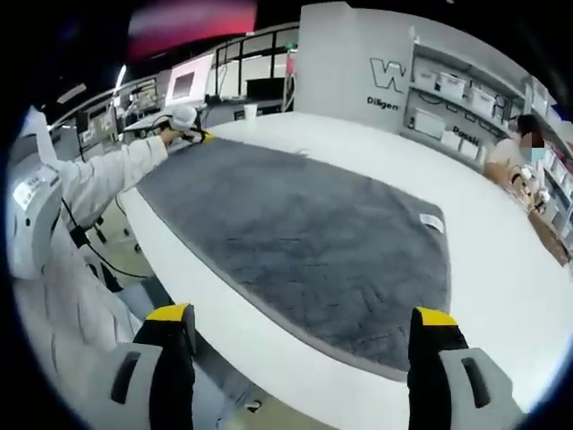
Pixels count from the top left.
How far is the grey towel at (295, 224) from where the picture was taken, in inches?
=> It's roughly 10.0 inches from the lens.
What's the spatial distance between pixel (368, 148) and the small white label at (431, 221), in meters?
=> Roughly 0.389 meters in a straight line.
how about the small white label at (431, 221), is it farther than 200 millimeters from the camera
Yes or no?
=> yes
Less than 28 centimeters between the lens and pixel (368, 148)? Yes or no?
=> no
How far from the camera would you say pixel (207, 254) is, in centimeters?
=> The depth is 20.4 centimeters.
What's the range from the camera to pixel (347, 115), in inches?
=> Depth: 108.9 inches.
